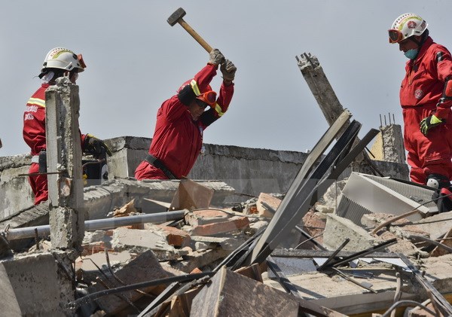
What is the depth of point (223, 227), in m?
9.354
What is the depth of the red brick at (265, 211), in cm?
1058.8
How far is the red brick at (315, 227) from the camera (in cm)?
1076.9
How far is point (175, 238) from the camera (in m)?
8.730
